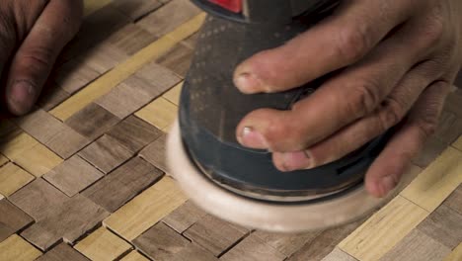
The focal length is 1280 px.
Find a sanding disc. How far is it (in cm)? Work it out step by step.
Location: (264, 208)
Opposite edges: (173, 176), (374, 210)
Apparent size = √((374 − 173)² + (210 − 176)²) = 204 px
Real size ≈ 11.8 cm
Distance from the camera = focal length × real size / apparent size = 1280 × 11.8 / 204 = 74.0 cm
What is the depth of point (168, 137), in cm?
79.1
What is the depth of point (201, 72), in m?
0.723
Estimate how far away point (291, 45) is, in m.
0.667
